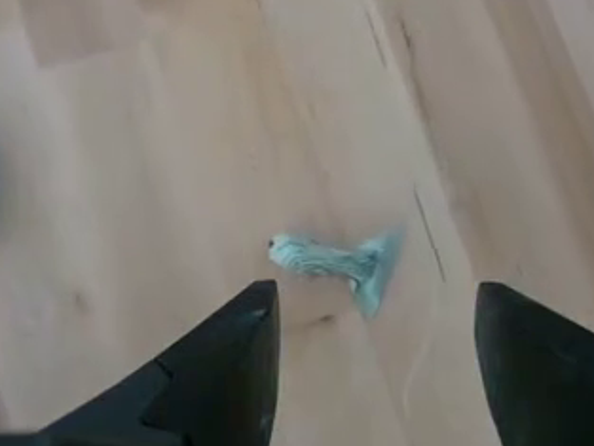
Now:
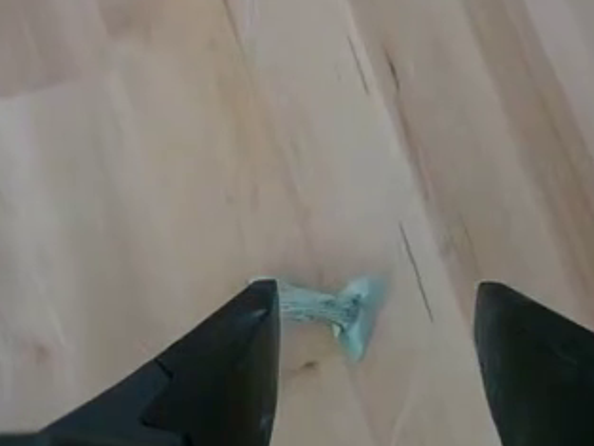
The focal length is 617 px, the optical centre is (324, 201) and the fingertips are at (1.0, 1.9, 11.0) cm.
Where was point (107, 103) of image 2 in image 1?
[138, 72]
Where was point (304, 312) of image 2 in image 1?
[323, 266]
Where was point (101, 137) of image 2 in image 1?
[133, 104]
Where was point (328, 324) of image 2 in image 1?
[344, 278]
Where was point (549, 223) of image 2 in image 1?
[557, 188]
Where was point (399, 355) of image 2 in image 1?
[412, 308]
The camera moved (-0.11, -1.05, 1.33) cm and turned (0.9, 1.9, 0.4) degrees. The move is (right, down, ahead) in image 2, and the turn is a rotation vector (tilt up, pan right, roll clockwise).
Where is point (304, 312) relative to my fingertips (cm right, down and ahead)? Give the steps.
In image 1: (323, 266)
Lens distortion: small
Without the rotation = (323, 266) rotated by (-0.9, -1.9, -0.4) degrees = (303, 276)
Disparity in y = 276 - 312 = -36 px
Pixels from centre = 276 - 201 = 75 px
Depth = (focal length × move down - pixels from centre × move ahead) / disparity = (617 × (-1.05) - 75 × 1.33) / (-36) = (-647.85 - 99.75) / (-36) = -747.6 / (-36) = 20.8 cm
Right of the camera = (x - centre x) × depth / focal length = (304 - 324) × 20.8 / 617 = -0.7 cm
Down from the camera = (y - centre y) × depth / focal length = (312 - 201) × 20.8 / 617 = 3.7 cm
From the fingertips = (right, down, depth) - fingertips = (-0.7, 3.7, 20.8) - (1.0, 1.9, 11.0) = (-1.7, 1.8, 9.8) cm
Between the fingers? no
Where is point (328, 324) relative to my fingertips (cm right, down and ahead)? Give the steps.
In image 1: (344, 278)
Lens distortion: small
Without the rotation = (344, 278) rotated by (-0.9, -1.9, -0.4) degrees = (324, 288)
Disparity in y = 288 - 324 = -36 px
Pixels from centre = 288 - 201 = 87 px
Depth = (focal length × move down - pixels from centre × move ahead) / disparity = (617 × (-1.05) - 87 × 1.33) / (-36) = (-647.85 - 115.71) / (-36) = -763.56 / (-36) = 21.2 cm
Right of the camera = (x - centre x) × depth / focal length = (328 - 324) × 21.2 / 617 = 0.1 cm
Down from the camera = (y - centre y) × depth / focal length = (324 - 201) × 21.2 / 617 = 4.2 cm
From the fingertips = (right, down, depth) - fingertips = (0.1, 4.2, 21.2) - (1.0, 1.9, 11.0) = (-0.9, 2.3, 10.2) cm
Between the fingers? no
